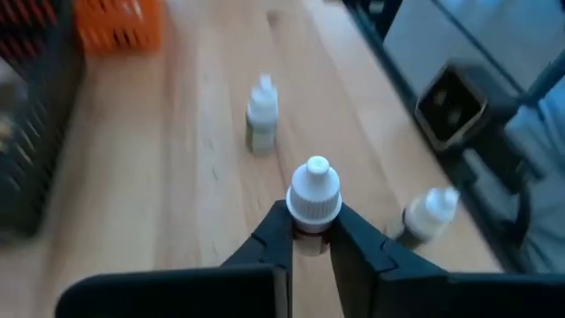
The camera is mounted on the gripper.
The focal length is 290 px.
Operator: Please give distance of point (496, 156) from point (503, 49). [mm]
Robot: Approximately 2563 mm.
Operator: How far into the scene is point (368, 290), counting from the camera? [mm]
Robot: Approximately 65 mm.
Operator: Compared to point (365, 85), how much farther from the lens is point (503, 49)? [mm]
Robot: Approximately 1843 mm.
